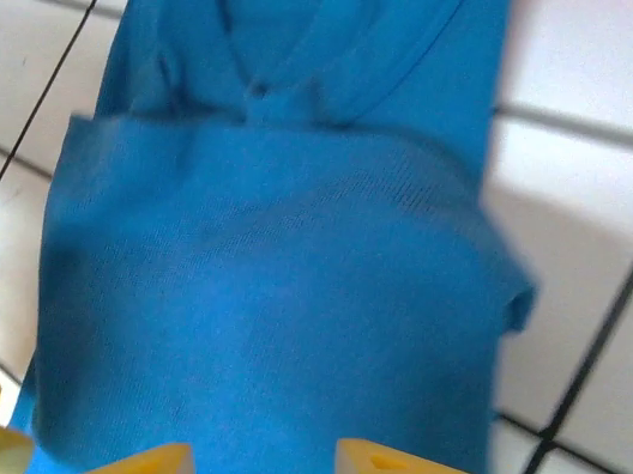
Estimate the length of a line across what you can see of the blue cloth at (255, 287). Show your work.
True size: about 19.4 cm
Edge pixels: (40, 287), (529, 287)
Size in the image = 529 - 40 = 489 px
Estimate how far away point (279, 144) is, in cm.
18.4
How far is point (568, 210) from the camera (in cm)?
15.7
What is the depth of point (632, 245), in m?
0.148
